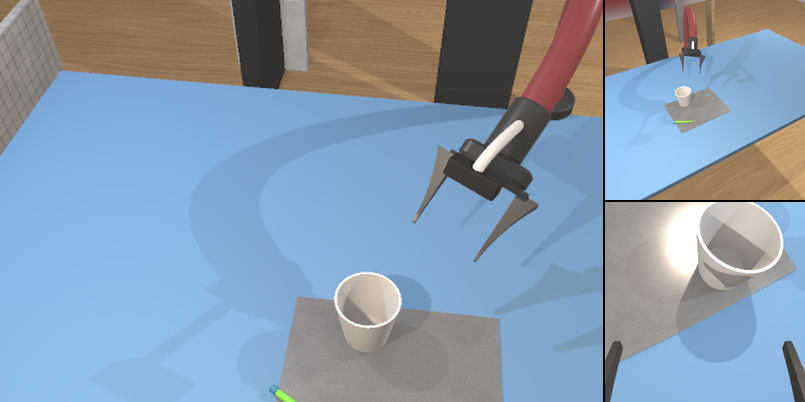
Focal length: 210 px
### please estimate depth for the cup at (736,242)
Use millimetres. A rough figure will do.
About 255 mm

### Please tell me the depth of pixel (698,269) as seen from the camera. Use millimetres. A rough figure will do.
About 261 mm

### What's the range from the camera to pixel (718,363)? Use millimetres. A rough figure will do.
About 236 mm

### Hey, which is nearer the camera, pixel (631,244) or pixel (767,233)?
Pixel (767,233)

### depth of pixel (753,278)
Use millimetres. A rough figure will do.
About 270 mm

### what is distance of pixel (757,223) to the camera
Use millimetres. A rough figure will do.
About 216 mm

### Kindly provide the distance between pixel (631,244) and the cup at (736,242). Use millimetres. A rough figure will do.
About 135 mm

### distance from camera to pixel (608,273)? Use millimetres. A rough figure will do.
About 240 mm

